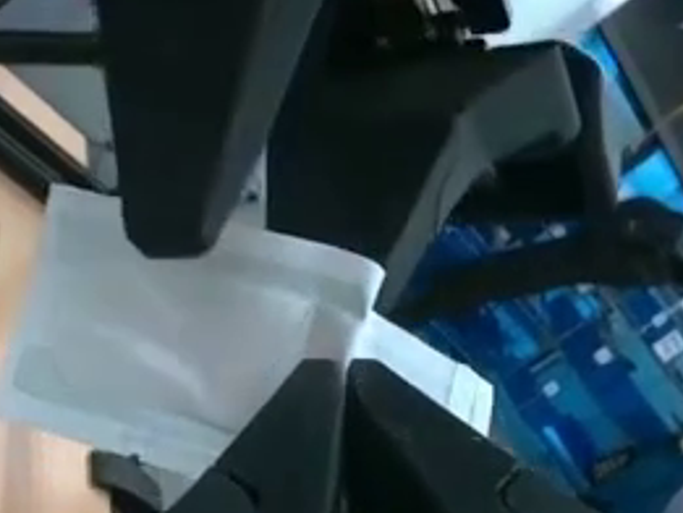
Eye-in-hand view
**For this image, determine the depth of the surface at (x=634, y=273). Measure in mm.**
701 mm

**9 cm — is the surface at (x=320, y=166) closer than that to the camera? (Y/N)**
N

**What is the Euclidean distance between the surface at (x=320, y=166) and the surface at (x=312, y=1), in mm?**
49 mm

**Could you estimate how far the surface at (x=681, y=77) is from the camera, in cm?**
495.9 cm

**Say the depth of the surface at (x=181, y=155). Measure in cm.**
10.1 cm

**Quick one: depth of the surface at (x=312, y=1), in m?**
0.111 m

